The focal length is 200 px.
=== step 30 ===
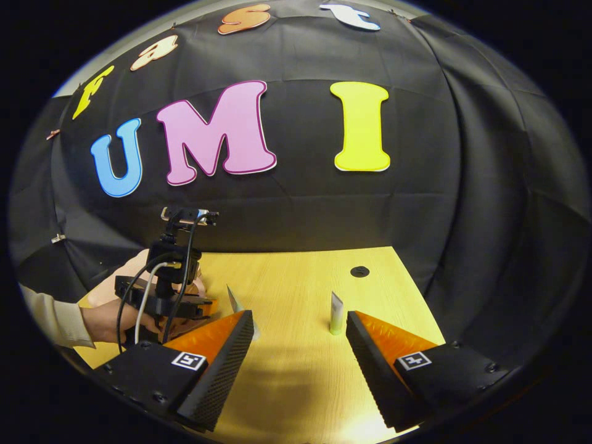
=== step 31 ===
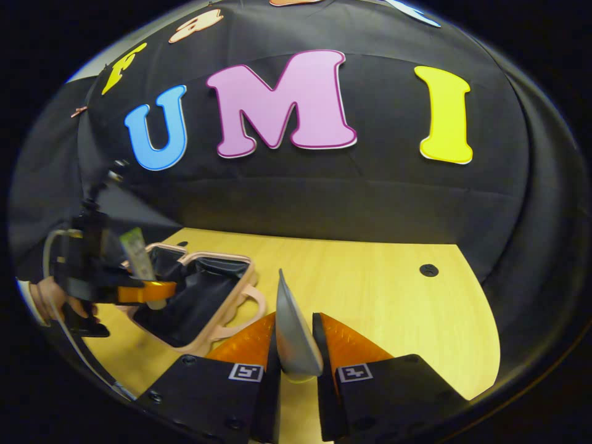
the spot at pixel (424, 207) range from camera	45.7 cm
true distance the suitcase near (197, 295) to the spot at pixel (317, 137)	52.4 cm
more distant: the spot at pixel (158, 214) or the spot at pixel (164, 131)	the spot at pixel (158, 214)
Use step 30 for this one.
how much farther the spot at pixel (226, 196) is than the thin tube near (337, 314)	25.6 cm
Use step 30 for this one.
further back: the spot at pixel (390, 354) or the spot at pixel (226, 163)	the spot at pixel (226, 163)
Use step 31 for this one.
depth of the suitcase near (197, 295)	42.2 cm
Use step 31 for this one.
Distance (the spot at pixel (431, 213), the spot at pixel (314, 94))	45.7 cm
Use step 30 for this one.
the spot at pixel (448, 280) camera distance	54.9 cm
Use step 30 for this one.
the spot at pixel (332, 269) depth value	55.4 cm
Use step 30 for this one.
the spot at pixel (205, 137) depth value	46.3 cm
